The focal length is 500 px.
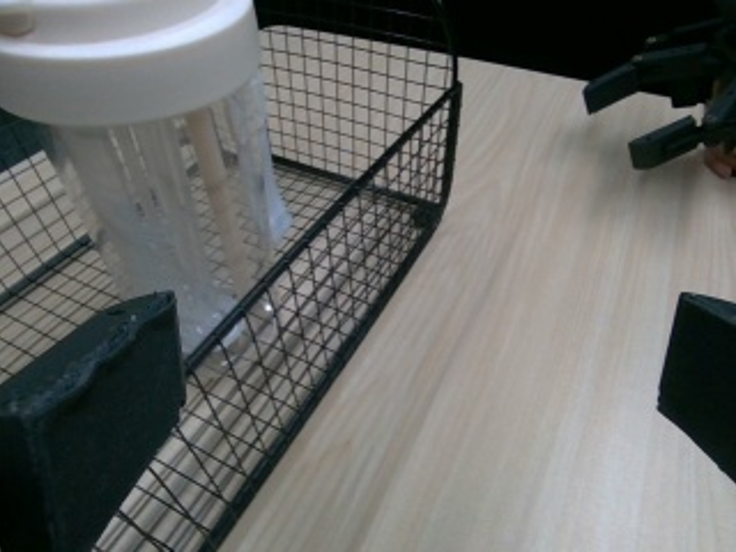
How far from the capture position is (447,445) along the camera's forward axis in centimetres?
24.2

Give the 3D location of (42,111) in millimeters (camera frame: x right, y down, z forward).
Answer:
(-90, -45, 139)

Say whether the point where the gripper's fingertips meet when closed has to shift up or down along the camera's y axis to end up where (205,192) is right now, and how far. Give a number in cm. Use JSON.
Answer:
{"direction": "up", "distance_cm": 3.7}

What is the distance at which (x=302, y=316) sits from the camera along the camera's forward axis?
0.960 feet

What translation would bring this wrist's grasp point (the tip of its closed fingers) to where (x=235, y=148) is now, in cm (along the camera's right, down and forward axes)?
(-5.8, -5.3, 6.4)

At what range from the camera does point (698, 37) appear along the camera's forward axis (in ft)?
1.176

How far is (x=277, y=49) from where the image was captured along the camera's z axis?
589 millimetres

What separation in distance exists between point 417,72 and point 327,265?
30.5cm

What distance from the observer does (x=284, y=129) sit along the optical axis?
1.495 ft

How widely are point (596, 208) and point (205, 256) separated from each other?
292 mm

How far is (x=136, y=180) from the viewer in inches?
6.40

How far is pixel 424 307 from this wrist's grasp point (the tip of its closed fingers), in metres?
0.192

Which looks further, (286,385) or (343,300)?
(343,300)

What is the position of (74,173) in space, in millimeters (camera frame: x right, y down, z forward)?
(-95, -33, 163)

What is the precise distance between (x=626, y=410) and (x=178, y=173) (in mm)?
235

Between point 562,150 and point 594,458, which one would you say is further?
point 562,150

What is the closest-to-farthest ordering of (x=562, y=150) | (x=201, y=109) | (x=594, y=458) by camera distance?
(x=201, y=109) < (x=594, y=458) < (x=562, y=150)

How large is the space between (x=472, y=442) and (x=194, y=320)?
5.61 inches

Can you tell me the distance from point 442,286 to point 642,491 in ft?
0.497

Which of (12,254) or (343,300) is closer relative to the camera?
(343,300)

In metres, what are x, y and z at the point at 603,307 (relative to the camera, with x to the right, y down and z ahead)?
(0.143, 0.019, 0.299)

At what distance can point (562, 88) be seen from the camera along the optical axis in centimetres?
50.0

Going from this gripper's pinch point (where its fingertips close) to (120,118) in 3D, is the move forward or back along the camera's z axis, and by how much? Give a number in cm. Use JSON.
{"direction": "forward", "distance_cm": 2.7}

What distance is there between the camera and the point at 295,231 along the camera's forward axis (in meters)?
0.349

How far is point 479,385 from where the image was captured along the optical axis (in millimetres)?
264

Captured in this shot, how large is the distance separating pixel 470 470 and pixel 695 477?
0.104 meters

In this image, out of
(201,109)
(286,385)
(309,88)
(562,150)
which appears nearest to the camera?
(201,109)
